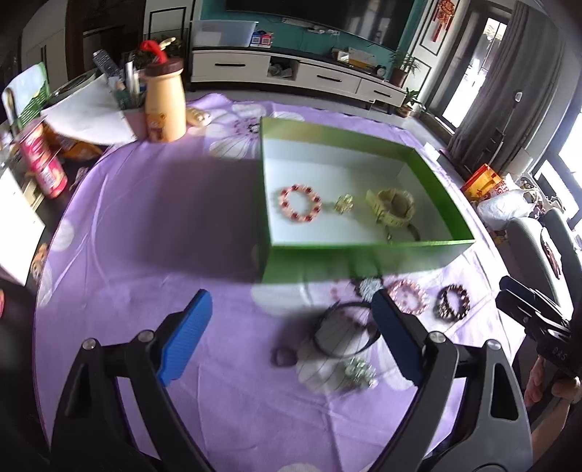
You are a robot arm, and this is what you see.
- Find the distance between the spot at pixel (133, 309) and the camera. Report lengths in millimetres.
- Around 166 mm.
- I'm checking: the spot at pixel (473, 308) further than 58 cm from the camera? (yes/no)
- No
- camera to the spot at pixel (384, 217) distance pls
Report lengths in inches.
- I'd estimate 11.7 in.
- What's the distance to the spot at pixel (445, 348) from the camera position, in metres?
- The spot at pixel (445, 348) sits about 0.058 m away.
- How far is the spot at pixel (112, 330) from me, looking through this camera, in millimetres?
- It's about 146 mm away.
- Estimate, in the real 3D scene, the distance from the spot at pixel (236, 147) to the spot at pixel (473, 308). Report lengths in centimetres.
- I'd say 47.1 cm.
